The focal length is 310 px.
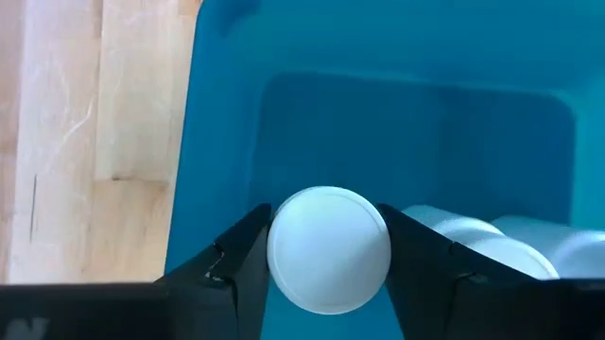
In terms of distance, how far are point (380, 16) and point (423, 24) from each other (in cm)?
1.7

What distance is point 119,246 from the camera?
168mm

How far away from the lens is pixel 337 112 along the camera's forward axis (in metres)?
0.164

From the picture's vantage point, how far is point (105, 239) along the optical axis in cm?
16.8

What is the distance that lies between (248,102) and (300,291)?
104 millimetres

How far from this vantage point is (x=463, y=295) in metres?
0.060

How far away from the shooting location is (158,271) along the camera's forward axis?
16.6cm

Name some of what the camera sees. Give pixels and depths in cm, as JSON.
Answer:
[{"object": "white pill bottle", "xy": [329, 248], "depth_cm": 8.8}, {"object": "cap", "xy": [280, 251], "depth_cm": 8.8}]

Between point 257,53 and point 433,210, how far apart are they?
0.369 feet

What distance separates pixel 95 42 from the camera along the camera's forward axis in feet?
0.570

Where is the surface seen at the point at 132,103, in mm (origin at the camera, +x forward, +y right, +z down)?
(171, -93, -37)

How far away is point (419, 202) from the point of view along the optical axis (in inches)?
6.29

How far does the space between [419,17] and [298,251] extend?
9.4 centimetres

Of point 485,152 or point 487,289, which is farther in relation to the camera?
point 485,152

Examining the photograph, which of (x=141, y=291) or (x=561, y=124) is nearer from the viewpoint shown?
(x=141, y=291)

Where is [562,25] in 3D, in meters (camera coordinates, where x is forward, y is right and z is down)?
(0.107, 0.093, -0.050)

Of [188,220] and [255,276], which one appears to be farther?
[188,220]

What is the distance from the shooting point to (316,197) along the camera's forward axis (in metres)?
0.089
